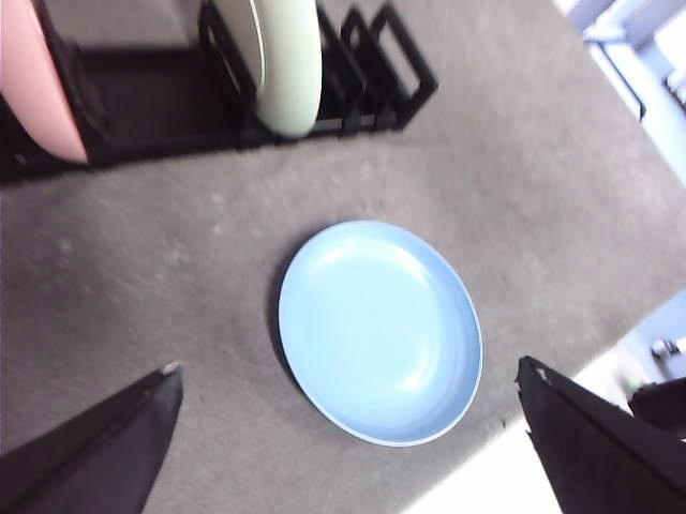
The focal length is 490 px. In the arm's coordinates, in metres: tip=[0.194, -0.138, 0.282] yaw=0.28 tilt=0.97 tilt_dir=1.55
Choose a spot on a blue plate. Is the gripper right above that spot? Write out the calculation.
Blue plate: pixel (381, 327)
Spot straight below the gripper: (196, 490)
Error right in the picture: about 0.141 m
Error up in the picture: about 0.140 m
Picture right, in the arm's axes = (cos(yaw), sin(yaw)) = (cos(0.28), sin(0.28)) = (0.961, 0.276)
Picture up, in the arm's axes = (-sin(yaw), cos(yaw)) = (-0.276, 0.961)
Move = error right * picture right + error up * picture up = 0.141 * (0.961, 0.276) + 0.140 * (-0.276, 0.961) = (0.097, 0.173) m
Target = tip + move = (0.194, -0.138) + (0.097, 0.173) = (0.291, 0.035) m
Distance to move = sqrt(0.097^2 + 0.173^2) = 0.198 m
Lined up (within 0.02 m)? 0.198 >= 0.02, so no
